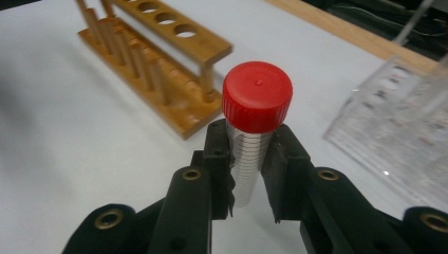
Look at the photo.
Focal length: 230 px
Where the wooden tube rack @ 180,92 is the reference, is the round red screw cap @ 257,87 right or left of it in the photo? right
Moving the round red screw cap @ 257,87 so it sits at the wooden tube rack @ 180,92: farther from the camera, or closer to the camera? farther
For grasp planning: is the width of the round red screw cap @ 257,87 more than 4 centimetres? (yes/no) no
